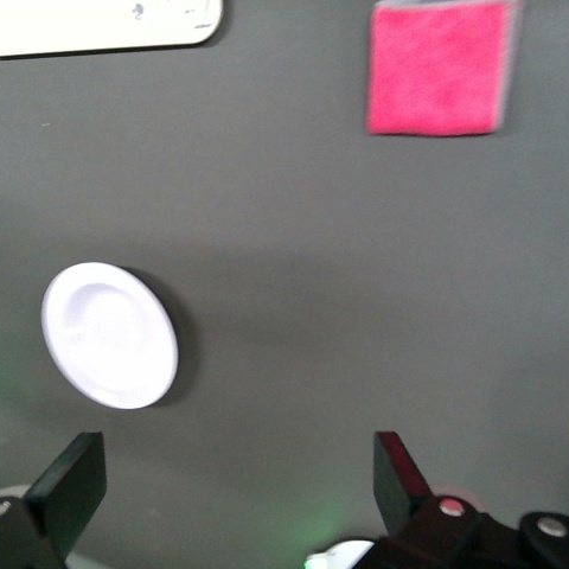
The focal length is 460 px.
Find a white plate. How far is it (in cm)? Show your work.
Position in the image: (108, 328)
Edge pixels: (75, 266), (145, 406)
Apparent size = sqrt((145 - 75)**2 + (406 - 266)**2) = 157 px
True size ~ 21.9 cm
Distance = focal length * true size / apparent size = 460 * 21.9 / 157 = 64.2 cm
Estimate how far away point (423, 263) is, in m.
0.490
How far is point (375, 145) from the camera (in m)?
0.472
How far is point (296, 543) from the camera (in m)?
0.668
